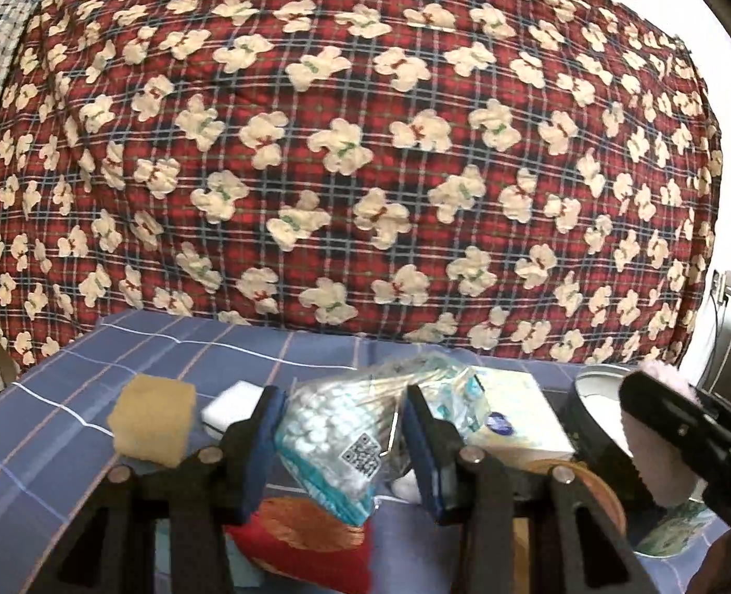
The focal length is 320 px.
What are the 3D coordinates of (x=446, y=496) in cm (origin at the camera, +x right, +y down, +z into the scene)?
(2.1, 4.9, 6.6)

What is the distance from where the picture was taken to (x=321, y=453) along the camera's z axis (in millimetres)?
94

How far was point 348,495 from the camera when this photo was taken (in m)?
0.090

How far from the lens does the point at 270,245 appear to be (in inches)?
15.25

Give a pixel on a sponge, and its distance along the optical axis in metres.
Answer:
(153,426), 0.169 metres

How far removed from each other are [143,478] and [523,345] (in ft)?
1.767

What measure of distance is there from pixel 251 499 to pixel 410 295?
380mm

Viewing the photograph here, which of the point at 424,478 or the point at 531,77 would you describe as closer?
the point at 424,478

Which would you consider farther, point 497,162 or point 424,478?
point 497,162

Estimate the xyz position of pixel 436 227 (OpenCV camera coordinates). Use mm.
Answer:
(92, -90, 401)

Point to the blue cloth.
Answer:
(39,457)

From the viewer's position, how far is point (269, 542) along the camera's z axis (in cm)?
11.3

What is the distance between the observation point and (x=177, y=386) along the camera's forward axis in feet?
0.690

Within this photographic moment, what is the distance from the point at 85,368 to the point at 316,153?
370 millimetres

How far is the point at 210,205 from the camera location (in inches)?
14.39

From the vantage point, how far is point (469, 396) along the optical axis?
137mm

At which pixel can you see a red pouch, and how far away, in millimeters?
[307,545], 114 millimeters

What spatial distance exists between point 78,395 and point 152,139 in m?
0.340

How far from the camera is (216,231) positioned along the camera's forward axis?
0.378m

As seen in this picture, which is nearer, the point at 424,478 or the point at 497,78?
the point at 424,478
